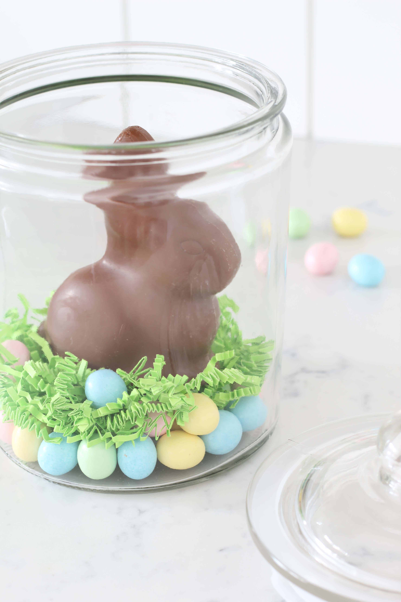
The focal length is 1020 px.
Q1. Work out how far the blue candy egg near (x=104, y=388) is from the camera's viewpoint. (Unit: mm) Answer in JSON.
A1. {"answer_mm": 539}

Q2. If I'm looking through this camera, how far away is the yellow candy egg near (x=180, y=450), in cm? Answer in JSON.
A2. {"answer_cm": 55.4}

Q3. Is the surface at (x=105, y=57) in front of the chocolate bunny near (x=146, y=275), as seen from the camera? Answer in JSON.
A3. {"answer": false}

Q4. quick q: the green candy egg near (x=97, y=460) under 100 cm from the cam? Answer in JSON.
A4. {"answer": true}

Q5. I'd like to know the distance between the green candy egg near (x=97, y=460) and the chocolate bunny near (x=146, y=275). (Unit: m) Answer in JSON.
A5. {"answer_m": 0.103}

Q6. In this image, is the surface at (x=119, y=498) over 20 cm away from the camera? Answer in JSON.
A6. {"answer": true}

